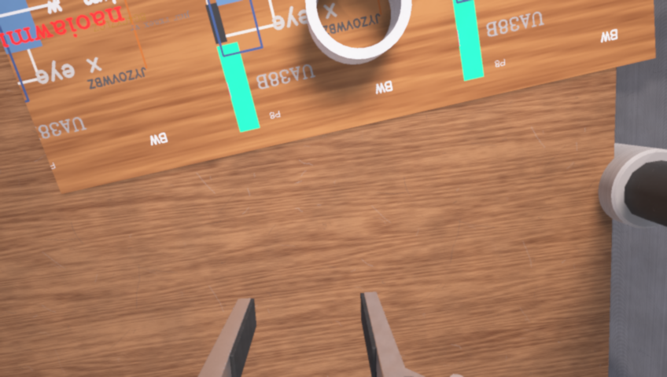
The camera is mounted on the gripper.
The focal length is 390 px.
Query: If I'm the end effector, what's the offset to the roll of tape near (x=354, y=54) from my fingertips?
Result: 36 millimetres to the right, 135 millimetres up and 210 millimetres forward in the gripper frame.
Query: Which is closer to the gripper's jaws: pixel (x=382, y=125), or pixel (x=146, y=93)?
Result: It would be pixel (x=382, y=125).
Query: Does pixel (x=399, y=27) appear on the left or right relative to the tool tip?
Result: Hmm, right.
